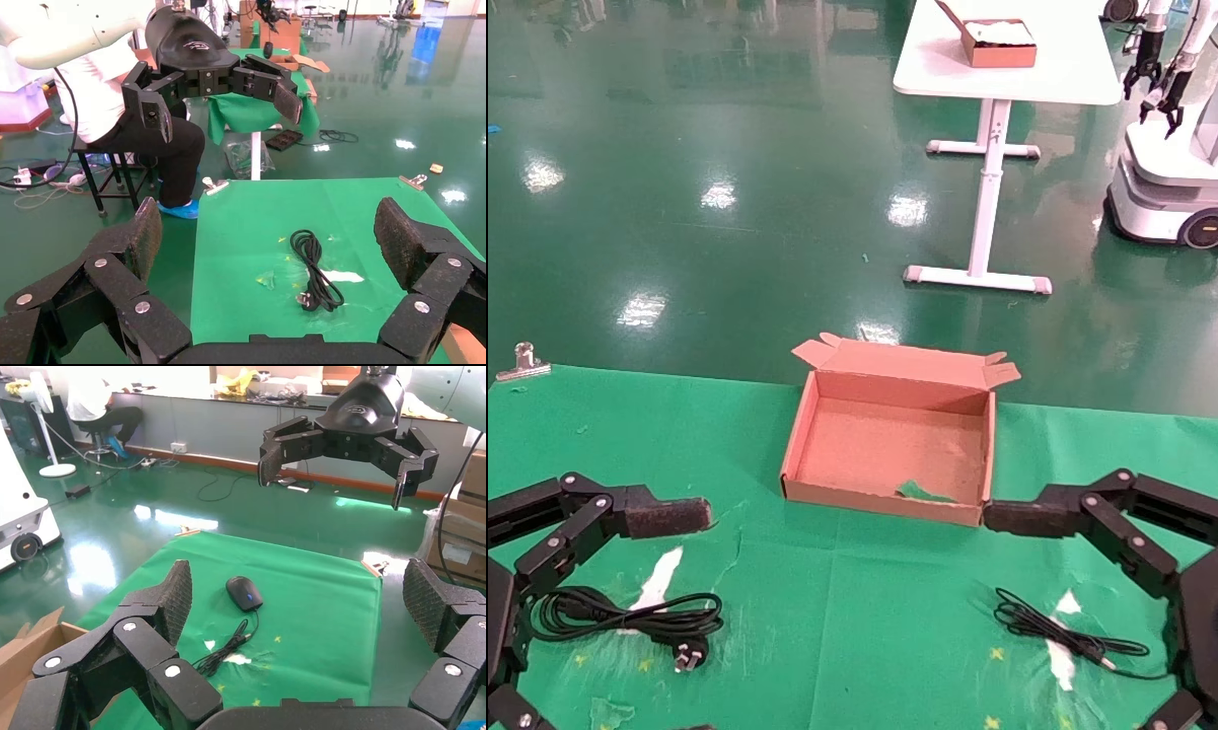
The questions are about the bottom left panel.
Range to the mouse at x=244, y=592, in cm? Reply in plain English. I'd say 72.4 cm.
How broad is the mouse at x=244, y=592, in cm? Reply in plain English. Just about 6.0 cm.
